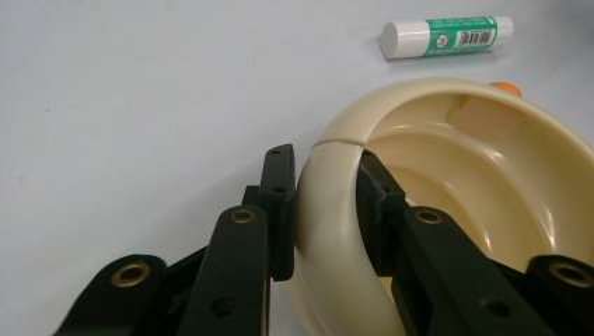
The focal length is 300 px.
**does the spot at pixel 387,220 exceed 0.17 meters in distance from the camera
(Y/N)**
N

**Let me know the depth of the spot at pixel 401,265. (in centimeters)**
Somewhere near 7.4 centimeters.

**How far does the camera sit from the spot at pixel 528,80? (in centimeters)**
Approximately 23.7 centimeters.

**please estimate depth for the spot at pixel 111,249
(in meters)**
Close to 0.154 meters.

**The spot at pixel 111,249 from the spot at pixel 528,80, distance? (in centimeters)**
~31.0 centimeters

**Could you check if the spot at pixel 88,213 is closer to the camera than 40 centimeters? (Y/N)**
Y

